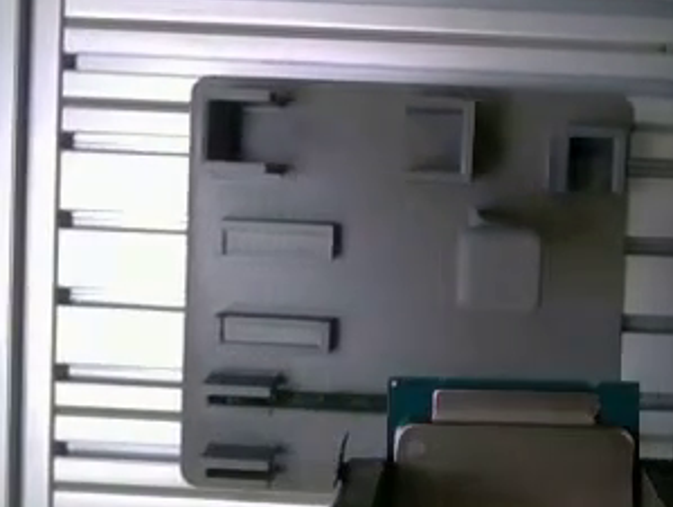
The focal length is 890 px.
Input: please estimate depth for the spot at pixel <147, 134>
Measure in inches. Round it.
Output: About 18 in.
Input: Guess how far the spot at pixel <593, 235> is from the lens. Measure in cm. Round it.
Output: About 43 cm.
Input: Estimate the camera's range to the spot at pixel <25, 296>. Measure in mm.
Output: About 481 mm.
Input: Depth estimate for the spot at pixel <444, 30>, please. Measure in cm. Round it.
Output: About 44 cm.
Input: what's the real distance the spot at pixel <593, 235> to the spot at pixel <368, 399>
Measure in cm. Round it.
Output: About 14 cm.
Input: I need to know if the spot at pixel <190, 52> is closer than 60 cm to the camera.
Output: Yes.
